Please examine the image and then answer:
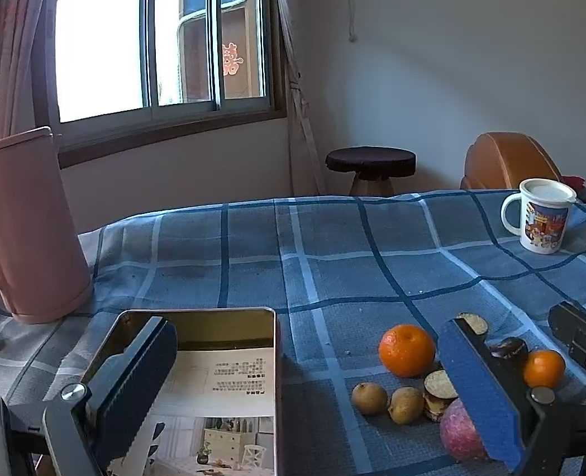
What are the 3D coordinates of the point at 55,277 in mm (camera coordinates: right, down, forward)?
(-292, 51, 346)

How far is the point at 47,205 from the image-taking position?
334 mm

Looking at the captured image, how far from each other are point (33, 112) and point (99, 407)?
118.7 cm

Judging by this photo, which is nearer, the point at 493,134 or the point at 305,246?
the point at 305,246

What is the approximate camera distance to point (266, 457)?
0.199 metres

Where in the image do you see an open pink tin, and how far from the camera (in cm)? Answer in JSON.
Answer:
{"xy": [247, 320], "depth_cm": 29.6}

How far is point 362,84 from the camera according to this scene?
2437 millimetres

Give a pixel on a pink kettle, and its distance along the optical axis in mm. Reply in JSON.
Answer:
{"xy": [18, 231], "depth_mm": 304}

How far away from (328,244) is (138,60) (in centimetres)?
139.8

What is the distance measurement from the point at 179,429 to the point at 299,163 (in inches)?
98.02

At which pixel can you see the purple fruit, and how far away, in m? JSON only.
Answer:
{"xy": [462, 432], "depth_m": 0.164}

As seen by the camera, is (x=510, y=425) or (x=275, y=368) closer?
(x=510, y=425)

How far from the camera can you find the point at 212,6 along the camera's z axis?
161.2cm

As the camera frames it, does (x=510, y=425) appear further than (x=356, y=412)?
No

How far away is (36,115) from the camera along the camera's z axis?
0.844 m

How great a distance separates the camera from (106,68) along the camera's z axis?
116.2 cm

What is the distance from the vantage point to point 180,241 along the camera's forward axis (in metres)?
0.473

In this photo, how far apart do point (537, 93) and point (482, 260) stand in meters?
2.329

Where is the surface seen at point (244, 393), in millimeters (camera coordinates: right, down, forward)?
(-40, 125, 256)

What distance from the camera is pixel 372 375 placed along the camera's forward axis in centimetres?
26.8
